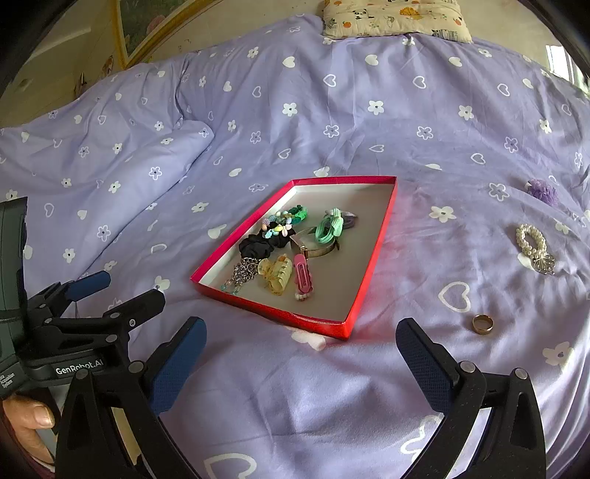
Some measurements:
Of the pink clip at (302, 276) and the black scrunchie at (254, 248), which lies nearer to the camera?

pink clip

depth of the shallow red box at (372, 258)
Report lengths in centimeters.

21.3

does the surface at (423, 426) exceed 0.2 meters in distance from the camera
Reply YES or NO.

NO

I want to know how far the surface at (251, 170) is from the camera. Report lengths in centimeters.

55.8

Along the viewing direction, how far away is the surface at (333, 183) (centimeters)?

40.4

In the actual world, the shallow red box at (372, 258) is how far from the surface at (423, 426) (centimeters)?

15.7

